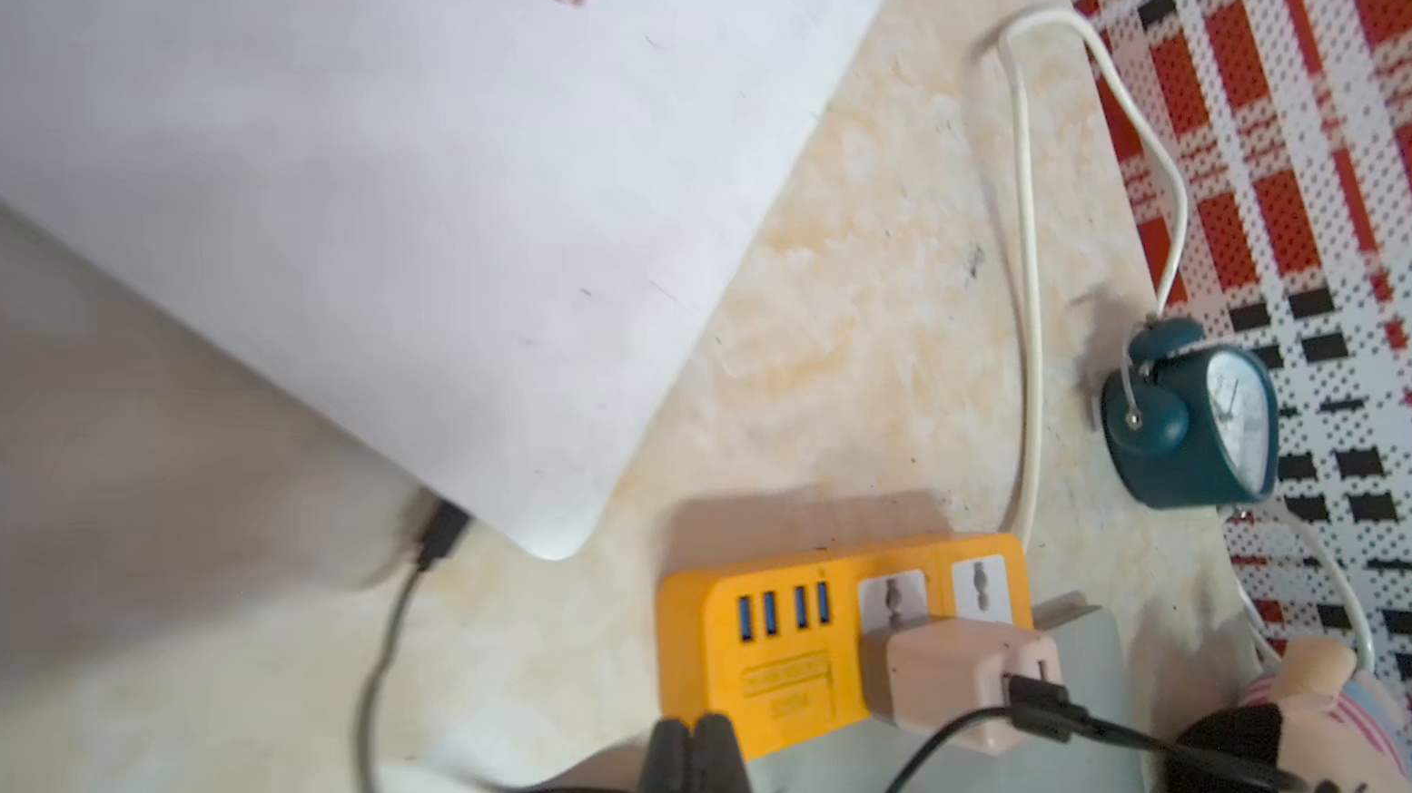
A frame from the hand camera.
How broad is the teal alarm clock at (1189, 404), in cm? Width-wise, the teal alarm clock at (1189, 404) comes in at 10.6 cm.
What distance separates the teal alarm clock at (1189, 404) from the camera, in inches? In camera coordinates, the teal alarm clock at (1189, 404) has a depth of 12.9 in.
